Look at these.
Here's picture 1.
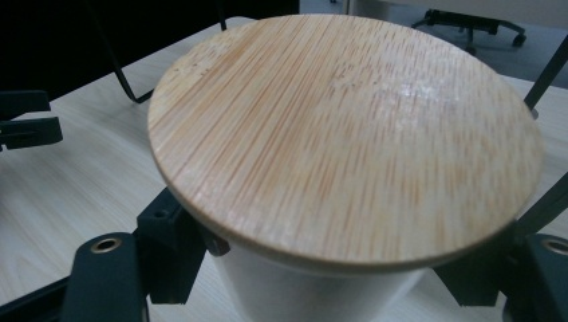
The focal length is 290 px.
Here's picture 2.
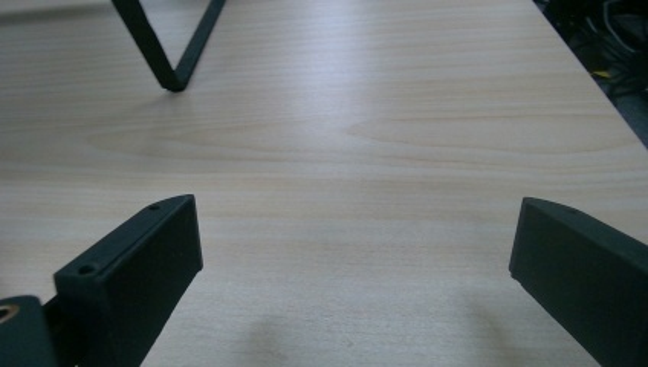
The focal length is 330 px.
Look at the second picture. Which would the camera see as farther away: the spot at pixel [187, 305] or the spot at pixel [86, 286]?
spot at pixel [187, 305]
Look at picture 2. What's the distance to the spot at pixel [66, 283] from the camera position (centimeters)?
5.7
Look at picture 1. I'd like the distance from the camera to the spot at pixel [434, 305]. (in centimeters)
24.0
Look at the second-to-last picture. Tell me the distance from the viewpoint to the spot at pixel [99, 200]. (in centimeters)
35.0
